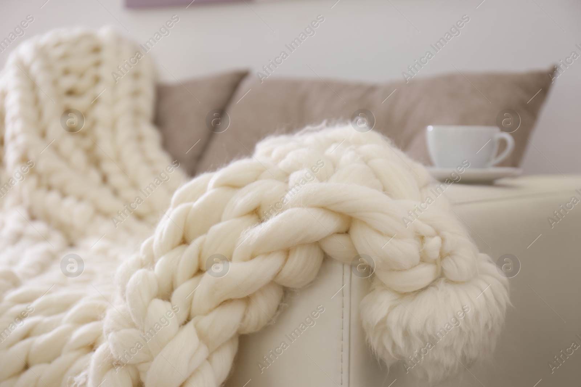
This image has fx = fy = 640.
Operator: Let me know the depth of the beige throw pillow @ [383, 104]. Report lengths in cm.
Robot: about 115.6 cm
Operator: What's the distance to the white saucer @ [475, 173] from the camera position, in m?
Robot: about 0.880 m
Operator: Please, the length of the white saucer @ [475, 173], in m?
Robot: about 0.128 m
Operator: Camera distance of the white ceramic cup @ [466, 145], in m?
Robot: about 0.946 m
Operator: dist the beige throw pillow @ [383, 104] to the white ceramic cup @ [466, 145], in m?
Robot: about 0.247 m
